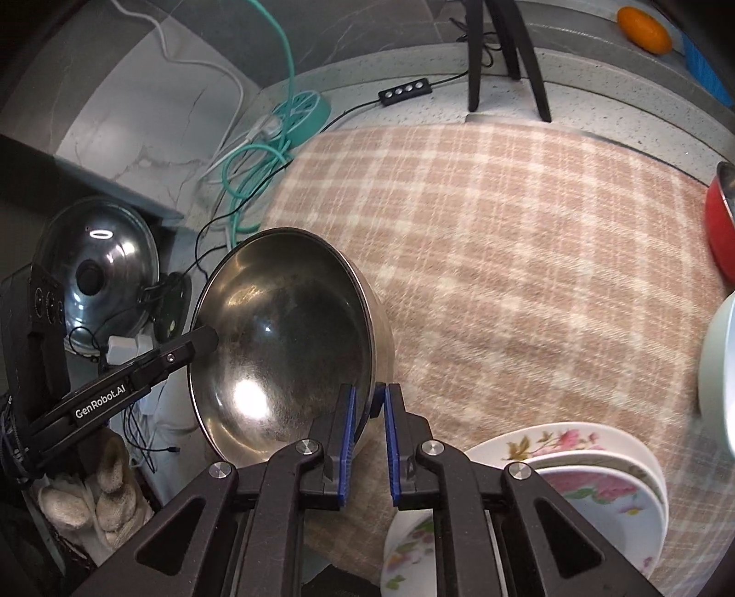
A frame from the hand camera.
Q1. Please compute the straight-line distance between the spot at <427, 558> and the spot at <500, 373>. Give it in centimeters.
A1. That's roughly 12.7 centimeters.

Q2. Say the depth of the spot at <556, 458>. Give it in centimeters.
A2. About 10.5 centimeters from the camera.

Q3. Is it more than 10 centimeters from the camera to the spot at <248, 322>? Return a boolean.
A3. True

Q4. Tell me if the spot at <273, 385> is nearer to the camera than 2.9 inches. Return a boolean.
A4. False

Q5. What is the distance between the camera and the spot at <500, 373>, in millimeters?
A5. Its depth is about 168 millimeters.

